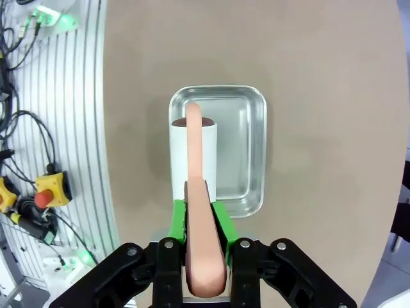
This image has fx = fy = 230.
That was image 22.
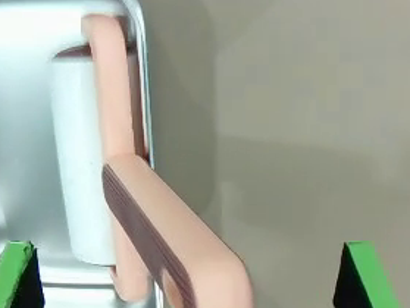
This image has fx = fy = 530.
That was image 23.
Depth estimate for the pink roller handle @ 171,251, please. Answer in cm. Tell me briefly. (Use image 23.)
Roughly 14.1 centimetres from the viewpoint.
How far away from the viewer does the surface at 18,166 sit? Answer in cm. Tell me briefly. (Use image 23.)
Depth: 28.8 centimetres.
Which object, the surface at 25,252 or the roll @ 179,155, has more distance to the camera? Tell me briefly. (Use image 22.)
The surface at 25,252 is the farther one.
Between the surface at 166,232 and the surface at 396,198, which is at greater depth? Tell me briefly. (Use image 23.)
The surface at 396,198 sits farther back.
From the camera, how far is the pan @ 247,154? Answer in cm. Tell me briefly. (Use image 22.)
Close to 35.7 centimetres.
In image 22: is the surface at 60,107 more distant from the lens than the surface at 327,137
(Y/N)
Y
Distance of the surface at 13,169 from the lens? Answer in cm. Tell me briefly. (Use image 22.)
That's 51.7 centimetres.
